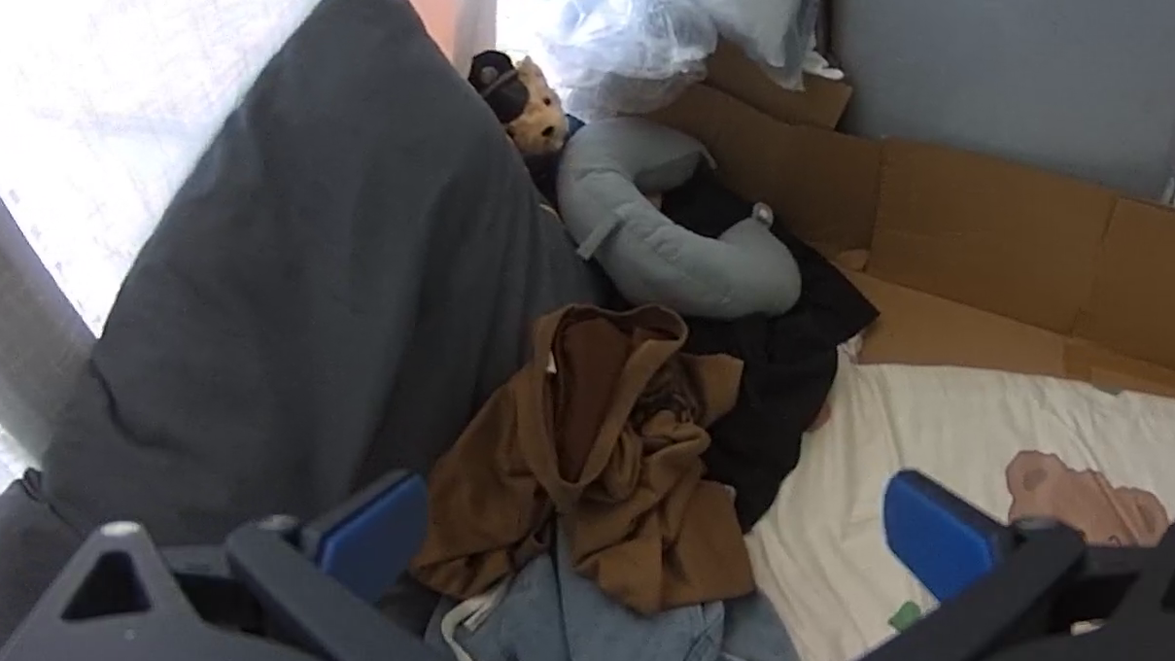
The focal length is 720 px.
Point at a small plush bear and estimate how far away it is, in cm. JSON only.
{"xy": [530, 111], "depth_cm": 73.2}
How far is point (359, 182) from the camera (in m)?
0.518
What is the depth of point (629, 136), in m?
0.815
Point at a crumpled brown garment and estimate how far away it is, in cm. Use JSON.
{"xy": [604, 460], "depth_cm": 56.0}
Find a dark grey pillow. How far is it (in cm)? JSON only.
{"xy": [302, 286], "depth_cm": 49.8}
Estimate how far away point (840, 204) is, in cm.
91.1
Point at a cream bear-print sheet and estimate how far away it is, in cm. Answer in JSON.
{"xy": [1098, 479], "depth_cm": 68.1}
